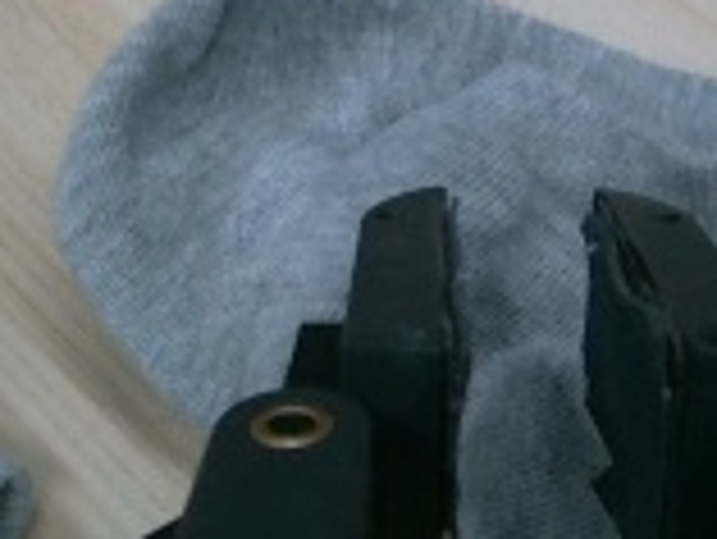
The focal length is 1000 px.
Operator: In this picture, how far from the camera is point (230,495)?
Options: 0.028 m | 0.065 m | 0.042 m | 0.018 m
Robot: 0.065 m
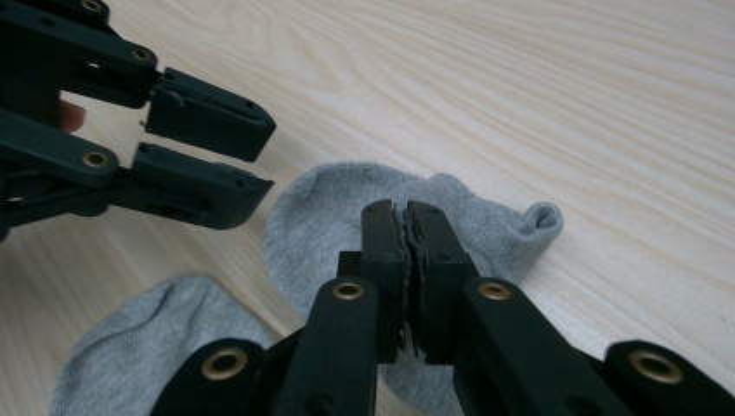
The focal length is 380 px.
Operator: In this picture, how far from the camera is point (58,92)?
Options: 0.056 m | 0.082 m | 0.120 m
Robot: 0.120 m
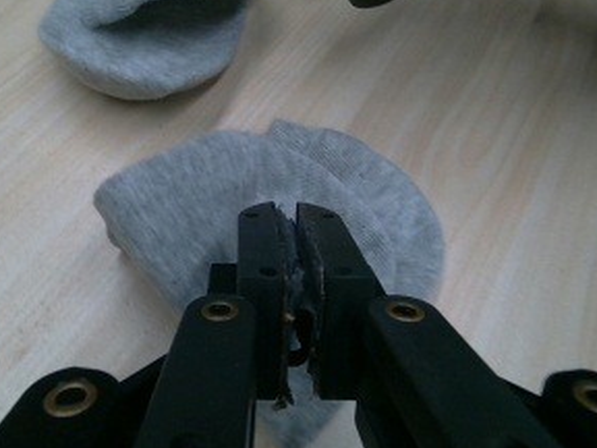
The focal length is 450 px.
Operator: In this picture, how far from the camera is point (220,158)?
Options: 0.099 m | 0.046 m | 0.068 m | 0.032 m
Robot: 0.099 m
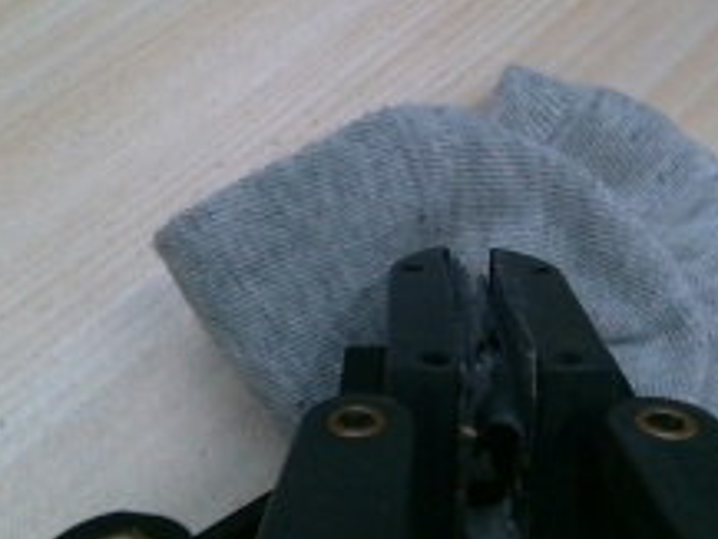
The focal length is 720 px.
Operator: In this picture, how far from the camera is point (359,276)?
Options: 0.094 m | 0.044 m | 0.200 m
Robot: 0.094 m
